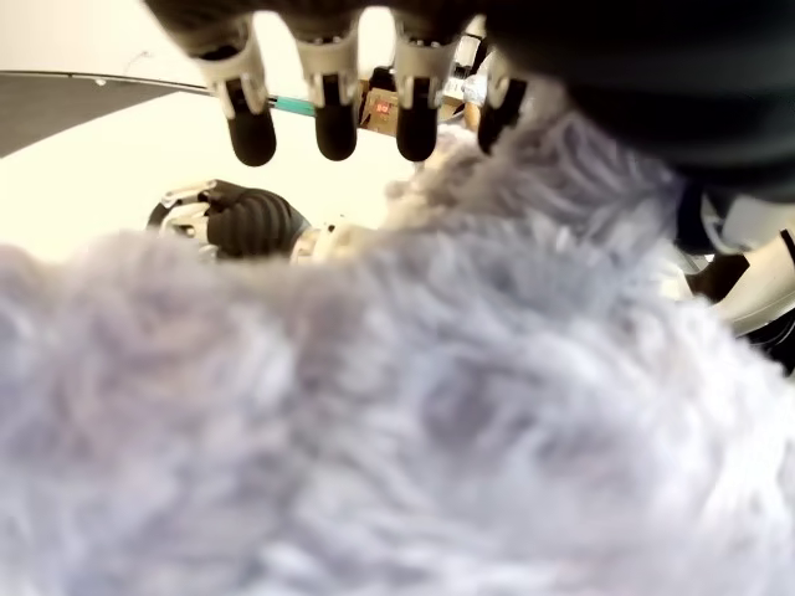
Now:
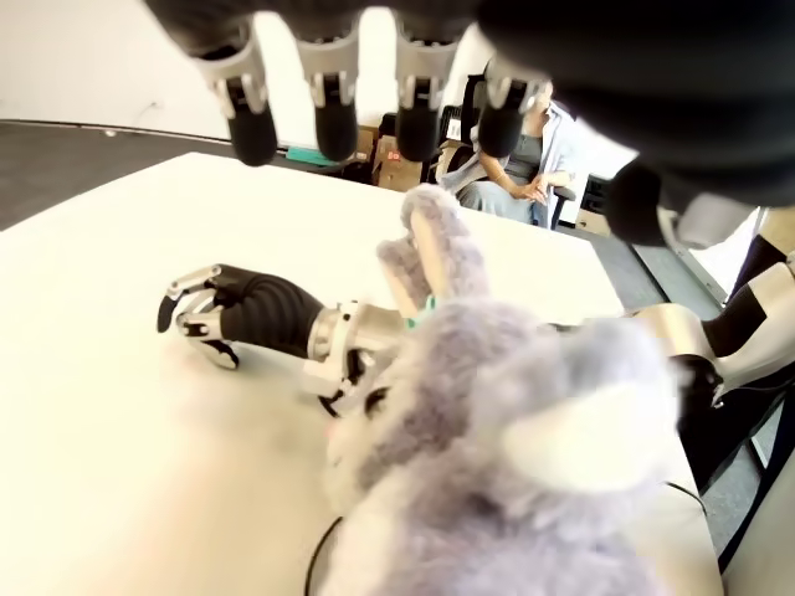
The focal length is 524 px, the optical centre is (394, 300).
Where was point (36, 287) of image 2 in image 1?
[19, 216]
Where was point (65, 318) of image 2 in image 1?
[45, 243]
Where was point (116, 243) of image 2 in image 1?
[100, 174]
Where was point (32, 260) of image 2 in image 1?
[17, 191]
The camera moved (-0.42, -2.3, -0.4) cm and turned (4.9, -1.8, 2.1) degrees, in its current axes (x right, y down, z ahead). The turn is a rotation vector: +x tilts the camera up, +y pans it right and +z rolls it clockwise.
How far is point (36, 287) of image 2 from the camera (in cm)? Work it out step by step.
Match in image 1: (19, 216)
Lens distortion: too large to triangulate
Depth ≈ 42.1 cm
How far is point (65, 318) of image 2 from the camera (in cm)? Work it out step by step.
Match in image 1: (45, 243)
Lens distortion: too large to triangulate
Depth ≈ 39.0 cm
